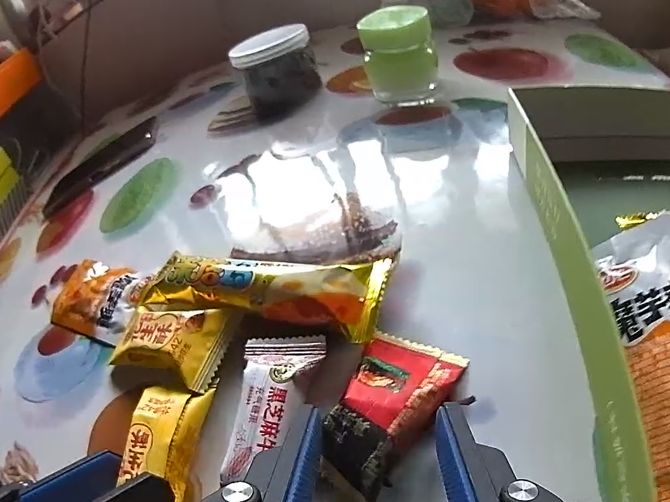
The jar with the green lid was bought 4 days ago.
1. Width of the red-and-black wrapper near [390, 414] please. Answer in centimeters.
3.0cm
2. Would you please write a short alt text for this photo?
Wrapped snacks lie on a shiny patterned tabletop near two jars and an open box, with gripper fingers in the foreground.
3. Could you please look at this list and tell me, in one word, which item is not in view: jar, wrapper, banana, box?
Banana
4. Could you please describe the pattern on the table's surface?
The glossy pale surface is printed with scattered colorful rounded shapes, including red, green and blue ones.
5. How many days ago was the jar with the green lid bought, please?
The jar with the green lid was bought 4 days ago.
